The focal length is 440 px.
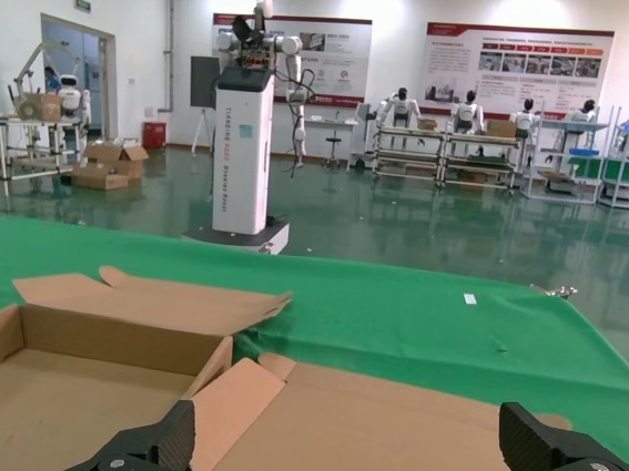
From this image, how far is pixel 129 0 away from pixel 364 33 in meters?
3.36

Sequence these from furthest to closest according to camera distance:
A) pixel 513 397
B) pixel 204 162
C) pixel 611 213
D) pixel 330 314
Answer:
1. pixel 204 162
2. pixel 611 213
3. pixel 330 314
4. pixel 513 397

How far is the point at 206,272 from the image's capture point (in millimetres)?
748

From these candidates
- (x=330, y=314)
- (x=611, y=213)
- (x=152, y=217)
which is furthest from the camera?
(x=611, y=213)

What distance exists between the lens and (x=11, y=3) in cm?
464.7

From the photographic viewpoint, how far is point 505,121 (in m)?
5.88

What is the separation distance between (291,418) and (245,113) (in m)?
2.26

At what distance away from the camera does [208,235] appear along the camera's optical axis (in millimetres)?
2563

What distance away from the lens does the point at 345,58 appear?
634.0cm

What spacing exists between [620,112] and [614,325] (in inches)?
188.57

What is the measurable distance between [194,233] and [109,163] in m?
2.88

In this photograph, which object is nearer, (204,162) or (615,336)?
(615,336)

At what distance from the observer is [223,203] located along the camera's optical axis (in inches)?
102.62

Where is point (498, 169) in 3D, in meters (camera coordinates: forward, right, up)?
(5.780, 2.457, 0.890)

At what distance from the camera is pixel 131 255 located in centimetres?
78.8

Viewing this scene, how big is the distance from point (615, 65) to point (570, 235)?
10.915 feet

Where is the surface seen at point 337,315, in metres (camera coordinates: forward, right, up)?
(0.625, 0.033, -0.114)

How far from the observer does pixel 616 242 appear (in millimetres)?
4084

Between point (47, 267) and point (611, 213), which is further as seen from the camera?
point (611, 213)

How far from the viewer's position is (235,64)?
101.41 inches

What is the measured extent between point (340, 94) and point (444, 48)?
5.309ft

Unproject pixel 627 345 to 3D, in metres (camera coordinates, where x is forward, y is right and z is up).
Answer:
(2.277, 1.652, -0.580)

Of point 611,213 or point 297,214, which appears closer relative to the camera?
point 297,214
